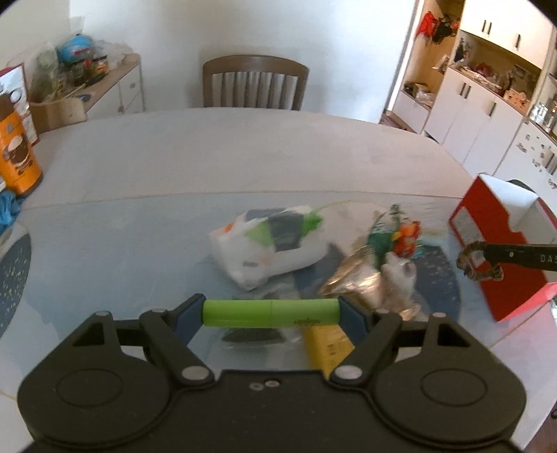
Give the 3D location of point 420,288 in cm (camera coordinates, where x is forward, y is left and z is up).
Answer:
(28.7, -18.4, -6.3)

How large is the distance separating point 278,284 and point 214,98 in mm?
1017

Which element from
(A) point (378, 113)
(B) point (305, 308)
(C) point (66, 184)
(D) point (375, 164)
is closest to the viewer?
(B) point (305, 308)

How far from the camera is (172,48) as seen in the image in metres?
0.850

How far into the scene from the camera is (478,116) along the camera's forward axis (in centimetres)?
152.5

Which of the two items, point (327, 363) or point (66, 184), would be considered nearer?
point (327, 363)

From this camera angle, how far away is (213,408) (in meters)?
0.048

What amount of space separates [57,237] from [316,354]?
35.0cm

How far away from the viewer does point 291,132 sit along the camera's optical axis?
0.489 m

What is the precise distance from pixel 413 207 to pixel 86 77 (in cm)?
107.2

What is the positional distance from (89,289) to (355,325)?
26.9 cm

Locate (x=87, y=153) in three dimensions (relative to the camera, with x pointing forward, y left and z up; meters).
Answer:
(0.386, 0.359, 0.162)

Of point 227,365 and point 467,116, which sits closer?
point 227,365

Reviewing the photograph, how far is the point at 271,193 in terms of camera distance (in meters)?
0.362

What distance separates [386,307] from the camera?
226 millimetres

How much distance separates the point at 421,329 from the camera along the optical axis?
8.4 centimetres

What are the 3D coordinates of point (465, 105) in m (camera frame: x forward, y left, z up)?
(1.633, -1.720, 1.196)

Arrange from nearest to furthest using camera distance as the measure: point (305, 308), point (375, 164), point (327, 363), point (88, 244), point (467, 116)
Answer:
point (305, 308) < point (327, 363) < point (88, 244) < point (375, 164) < point (467, 116)

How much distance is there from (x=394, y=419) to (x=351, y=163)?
0.457m

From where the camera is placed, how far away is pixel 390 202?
38.9 centimetres

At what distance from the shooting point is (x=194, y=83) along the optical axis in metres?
1.013

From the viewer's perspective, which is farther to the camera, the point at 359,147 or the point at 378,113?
the point at 378,113

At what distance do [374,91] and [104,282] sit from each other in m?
1.454
